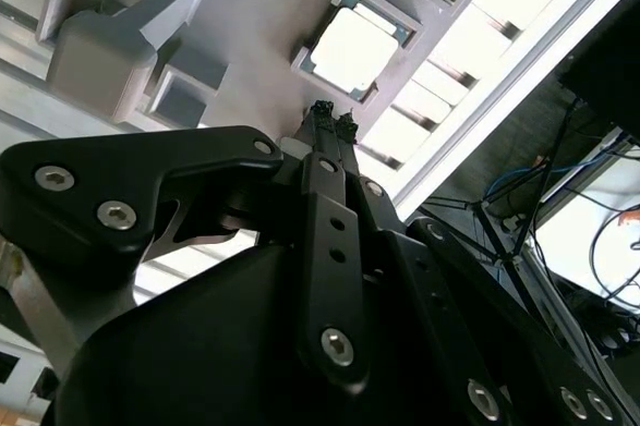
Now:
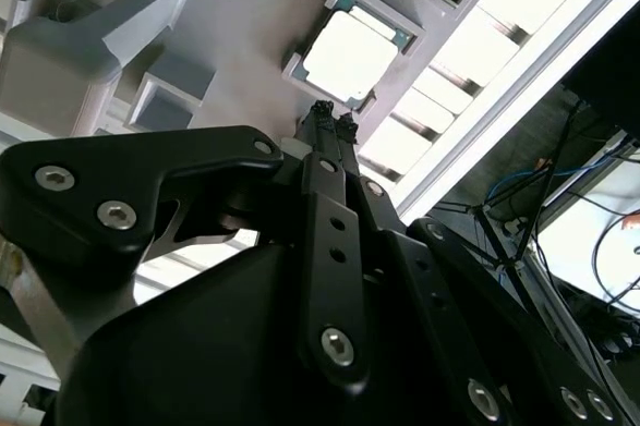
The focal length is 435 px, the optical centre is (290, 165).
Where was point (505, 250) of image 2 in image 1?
[503, 245]
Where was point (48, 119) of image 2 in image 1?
[96, 99]
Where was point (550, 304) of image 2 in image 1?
[548, 300]
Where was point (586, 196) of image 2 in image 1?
[583, 193]
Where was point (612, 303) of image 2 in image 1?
[609, 298]
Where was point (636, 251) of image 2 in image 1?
[632, 246]
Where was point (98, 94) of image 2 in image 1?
[140, 77]
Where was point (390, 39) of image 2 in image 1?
[391, 34]
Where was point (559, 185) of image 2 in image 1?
[556, 182]
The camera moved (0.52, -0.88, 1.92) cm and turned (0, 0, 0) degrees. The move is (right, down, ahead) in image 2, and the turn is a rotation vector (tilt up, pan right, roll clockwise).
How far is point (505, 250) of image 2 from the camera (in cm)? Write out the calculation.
Same point in image 1: (503, 245)
Lens distortion: small
Corrected for the turn = (503, 245) rotated by (0, 0, 0) degrees = (503, 245)
Disparity in y = 245 - 250 = -5 px, too small to triangulate
Depth ~ 108.2 cm
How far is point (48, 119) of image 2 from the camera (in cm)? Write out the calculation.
Same point in image 1: (96, 99)
Lens distortion: small
Corrected for the turn = (96, 99) rotated by (0, 0, 0) degrees = (96, 99)
Disparity in x = 96 - 48 = 48 px
Pixels from centre = 96 - 290 = -194 px
Depth = (focal length * move right - pixels from centre * move ahead) / disparity = (435 * 0.52 - (-194) * 1.92) / 48 = (226.2 - (-372.48)) / 48 = 598.68 / 48 = 12.5 cm
